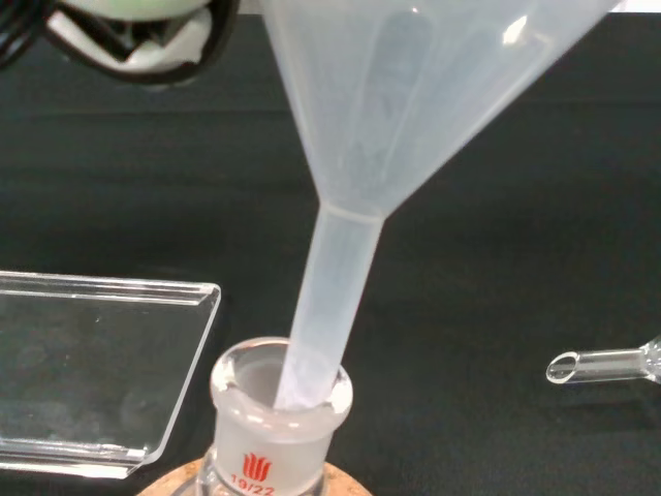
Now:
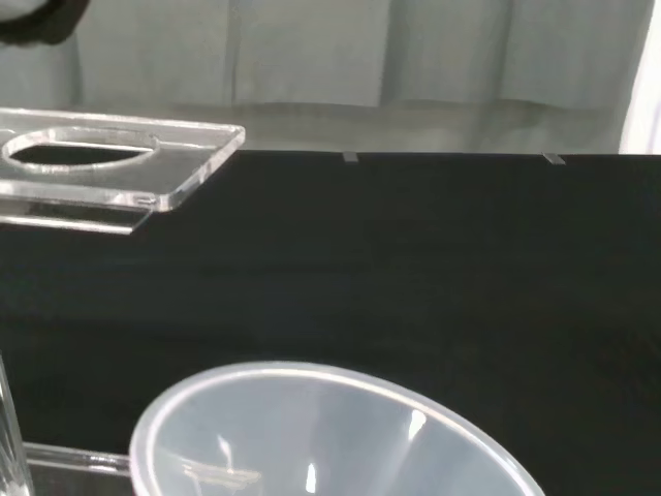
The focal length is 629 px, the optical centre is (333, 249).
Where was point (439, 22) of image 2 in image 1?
out of view
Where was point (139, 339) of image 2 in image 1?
[77, 179]
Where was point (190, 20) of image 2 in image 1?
out of view
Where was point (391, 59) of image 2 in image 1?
out of view
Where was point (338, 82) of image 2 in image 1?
out of view
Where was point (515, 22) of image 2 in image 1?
out of view
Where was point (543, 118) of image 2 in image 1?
out of view
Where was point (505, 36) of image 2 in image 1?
out of view
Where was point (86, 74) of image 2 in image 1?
out of view
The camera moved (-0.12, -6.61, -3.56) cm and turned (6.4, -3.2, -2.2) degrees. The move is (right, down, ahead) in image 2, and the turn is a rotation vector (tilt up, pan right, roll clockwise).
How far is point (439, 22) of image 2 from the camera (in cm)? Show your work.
Same point in image 1: out of view, so can't triangulate
Depth by eye ≈ 100.4 cm
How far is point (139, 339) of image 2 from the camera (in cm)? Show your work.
Same point in image 1: (77, 179)
Lens distortion: small
Without the rotation = (77, 179) rotated by (-6.4, 3.2, 2.2) degrees = (120, 241)
Shift in y = 241 − 339 = -98 px
Pixels from centre = 241 − 249 = -8 px
Depth = (focal length × move down − pixels from centre × move ahead) / shift = (629 × (-6.61) − (-8) × (-3.56)) / (-98) = (-4157.69 − 28.48) / (-98) = -4186.17 / (-98) = 42.7 cm
